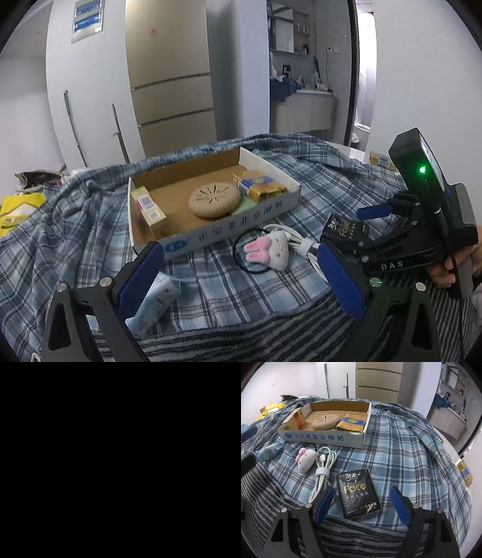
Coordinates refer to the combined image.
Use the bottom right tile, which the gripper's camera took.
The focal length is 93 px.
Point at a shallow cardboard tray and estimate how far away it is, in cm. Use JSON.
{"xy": [322, 439], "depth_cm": 17.3}
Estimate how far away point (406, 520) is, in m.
0.06
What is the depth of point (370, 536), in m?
0.07
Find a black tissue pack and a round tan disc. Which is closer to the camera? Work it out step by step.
Black tissue pack: at (358, 493), depth ≈ 11.1 cm
Round tan disc: at (326, 422), depth ≈ 19.6 cm
Depths: 11.1 < 19.6
Closer: black tissue pack
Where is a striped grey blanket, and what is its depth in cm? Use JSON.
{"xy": [361, 532], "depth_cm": 7.9}
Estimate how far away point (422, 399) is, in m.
0.77
